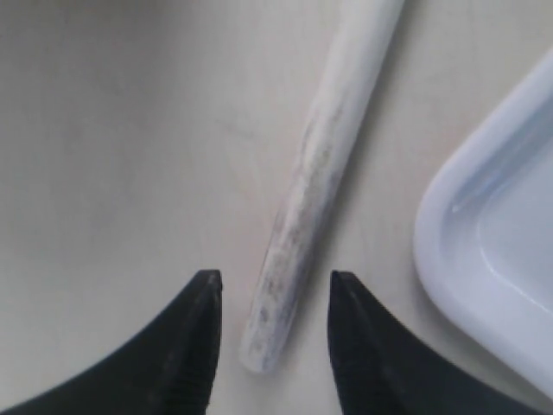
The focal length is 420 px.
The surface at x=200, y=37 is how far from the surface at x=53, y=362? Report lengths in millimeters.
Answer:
166 millimeters
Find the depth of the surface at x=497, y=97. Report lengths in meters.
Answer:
0.11 meters
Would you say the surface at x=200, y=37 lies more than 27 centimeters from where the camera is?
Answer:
Nope
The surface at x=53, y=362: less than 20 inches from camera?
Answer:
Yep
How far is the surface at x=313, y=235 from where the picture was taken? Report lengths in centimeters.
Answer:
14 centimeters
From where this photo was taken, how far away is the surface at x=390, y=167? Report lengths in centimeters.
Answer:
13 centimeters
